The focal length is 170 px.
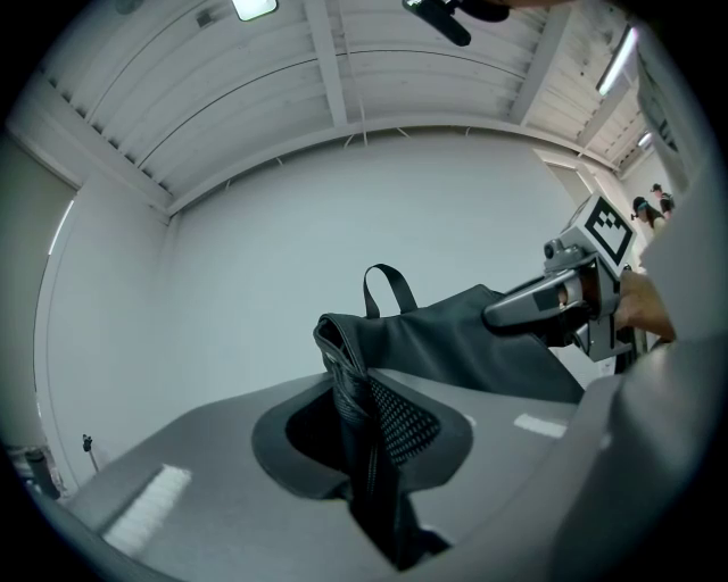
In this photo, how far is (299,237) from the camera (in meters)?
1.078

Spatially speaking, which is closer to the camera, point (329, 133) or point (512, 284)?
point (512, 284)

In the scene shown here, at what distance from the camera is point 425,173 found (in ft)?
3.742

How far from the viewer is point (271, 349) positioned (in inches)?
35.03

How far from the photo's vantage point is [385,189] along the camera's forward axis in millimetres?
1121

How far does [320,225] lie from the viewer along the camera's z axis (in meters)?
1.085

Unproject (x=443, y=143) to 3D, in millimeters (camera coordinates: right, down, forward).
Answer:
(744, -1359, 1239)

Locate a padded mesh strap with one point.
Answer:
(406, 429)

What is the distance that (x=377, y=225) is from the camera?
1.045 meters

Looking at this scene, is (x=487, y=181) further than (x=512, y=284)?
Yes

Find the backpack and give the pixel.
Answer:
(455, 340)

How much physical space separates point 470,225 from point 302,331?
123.7cm

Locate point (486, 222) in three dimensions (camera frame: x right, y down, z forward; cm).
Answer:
(84.2, -45.7, 99.0)

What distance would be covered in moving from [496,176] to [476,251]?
87.1cm

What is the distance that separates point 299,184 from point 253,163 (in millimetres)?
543

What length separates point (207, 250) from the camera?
1.151 metres

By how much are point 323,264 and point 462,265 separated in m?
0.825

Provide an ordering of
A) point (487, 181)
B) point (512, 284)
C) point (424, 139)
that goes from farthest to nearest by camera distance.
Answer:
point (424, 139), point (487, 181), point (512, 284)

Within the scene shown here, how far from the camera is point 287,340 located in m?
0.899
